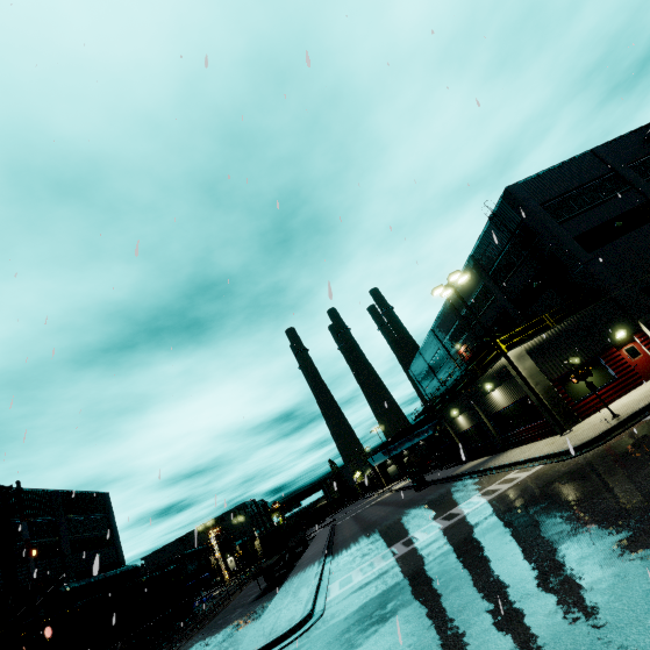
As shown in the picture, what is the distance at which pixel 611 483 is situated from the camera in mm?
9343

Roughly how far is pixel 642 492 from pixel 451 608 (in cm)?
470

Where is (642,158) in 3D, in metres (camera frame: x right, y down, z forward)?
(23.68, -12.36, 27.51)

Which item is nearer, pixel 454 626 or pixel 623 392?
pixel 454 626

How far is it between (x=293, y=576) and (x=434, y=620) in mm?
20495

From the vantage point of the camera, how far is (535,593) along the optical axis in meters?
6.31

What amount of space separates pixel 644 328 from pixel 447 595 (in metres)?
21.5

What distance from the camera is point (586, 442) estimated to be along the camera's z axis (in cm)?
1410

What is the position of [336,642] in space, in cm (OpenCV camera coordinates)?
(31, 799, 934)

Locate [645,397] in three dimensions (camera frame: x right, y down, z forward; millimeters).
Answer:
(14071, 3167, 16139)

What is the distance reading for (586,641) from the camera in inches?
180

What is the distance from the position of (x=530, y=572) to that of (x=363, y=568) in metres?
11.0

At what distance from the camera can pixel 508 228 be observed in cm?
2820

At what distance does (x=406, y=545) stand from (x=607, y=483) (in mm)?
8965

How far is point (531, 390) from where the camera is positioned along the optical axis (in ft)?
63.5

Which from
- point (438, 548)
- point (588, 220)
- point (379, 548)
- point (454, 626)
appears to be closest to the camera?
point (454, 626)

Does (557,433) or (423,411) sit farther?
(423,411)

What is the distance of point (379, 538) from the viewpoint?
2146 centimetres

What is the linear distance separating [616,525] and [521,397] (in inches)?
640

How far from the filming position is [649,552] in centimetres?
560

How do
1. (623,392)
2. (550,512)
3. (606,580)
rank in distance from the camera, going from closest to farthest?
(606,580), (550,512), (623,392)

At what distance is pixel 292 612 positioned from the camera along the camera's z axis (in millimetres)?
14112

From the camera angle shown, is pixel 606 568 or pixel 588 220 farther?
pixel 588 220
